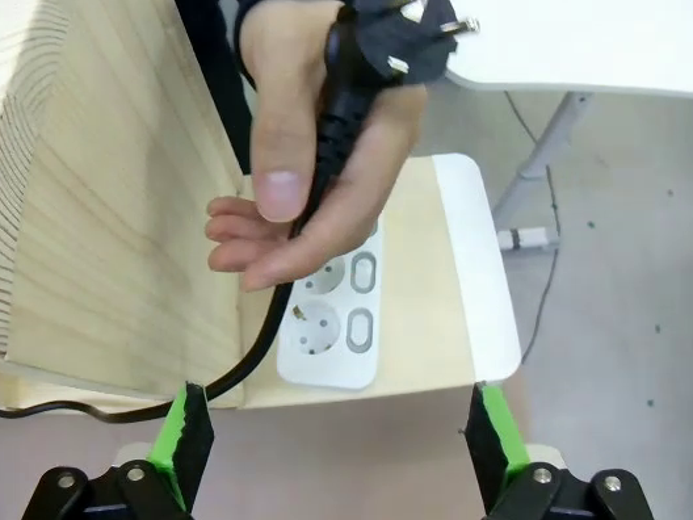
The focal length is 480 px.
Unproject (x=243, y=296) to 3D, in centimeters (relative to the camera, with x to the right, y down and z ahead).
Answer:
(-8.2, 2.9, 37.0)

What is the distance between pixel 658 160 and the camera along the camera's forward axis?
59.79 inches

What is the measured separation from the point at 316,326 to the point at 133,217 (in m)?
0.177

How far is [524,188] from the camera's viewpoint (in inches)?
39.34

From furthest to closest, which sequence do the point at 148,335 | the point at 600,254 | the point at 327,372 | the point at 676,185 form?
1. the point at 676,185
2. the point at 600,254
3. the point at 327,372
4. the point at 148,335

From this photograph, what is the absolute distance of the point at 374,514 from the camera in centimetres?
36.4

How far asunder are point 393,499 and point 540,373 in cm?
104.9

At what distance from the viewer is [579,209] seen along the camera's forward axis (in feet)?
4.720

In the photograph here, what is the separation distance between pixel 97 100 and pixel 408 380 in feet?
0.940

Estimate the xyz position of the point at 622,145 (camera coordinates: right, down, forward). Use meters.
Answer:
(1.036, -0.427, 1.533)

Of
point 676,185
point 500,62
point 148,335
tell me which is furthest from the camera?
point 676,185

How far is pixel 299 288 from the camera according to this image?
33.9 centimetres

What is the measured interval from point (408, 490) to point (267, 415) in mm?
139

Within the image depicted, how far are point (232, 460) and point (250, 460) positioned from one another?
1.5cm

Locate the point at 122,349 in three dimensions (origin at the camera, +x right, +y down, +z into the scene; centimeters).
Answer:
(-7.8, 3.1, 15.1)

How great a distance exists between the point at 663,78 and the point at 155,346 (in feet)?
2.366

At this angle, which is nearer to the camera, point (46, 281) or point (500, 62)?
point (46, 281)

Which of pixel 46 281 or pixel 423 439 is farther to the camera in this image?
pixel 423 439

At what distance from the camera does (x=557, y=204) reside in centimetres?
144.3

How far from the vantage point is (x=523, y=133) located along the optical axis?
5.046 ft

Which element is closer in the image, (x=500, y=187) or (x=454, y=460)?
(x=454, y=460)

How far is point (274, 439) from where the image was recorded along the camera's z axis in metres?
0.384

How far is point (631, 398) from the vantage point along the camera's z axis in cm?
123.9
